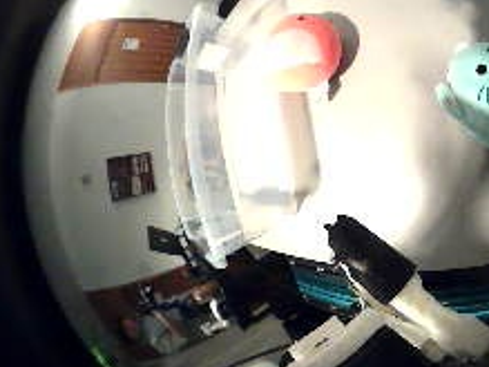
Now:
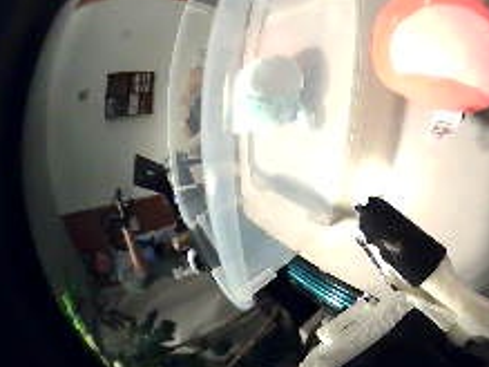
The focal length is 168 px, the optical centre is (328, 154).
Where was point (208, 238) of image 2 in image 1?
[206, 241]
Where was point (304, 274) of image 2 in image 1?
[310, 283]
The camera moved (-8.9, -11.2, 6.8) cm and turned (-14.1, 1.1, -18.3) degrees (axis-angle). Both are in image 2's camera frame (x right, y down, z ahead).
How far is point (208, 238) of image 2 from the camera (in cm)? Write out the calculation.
Match in image 1: (206, 241)
Lens distortion: too large to triangulate
Depth ≈ 21.1 cm
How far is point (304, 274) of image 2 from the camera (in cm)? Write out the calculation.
Match in image 1: (310, 283)
Lens distortion: too large to triangulate
Depth ≈ 40.9 cm
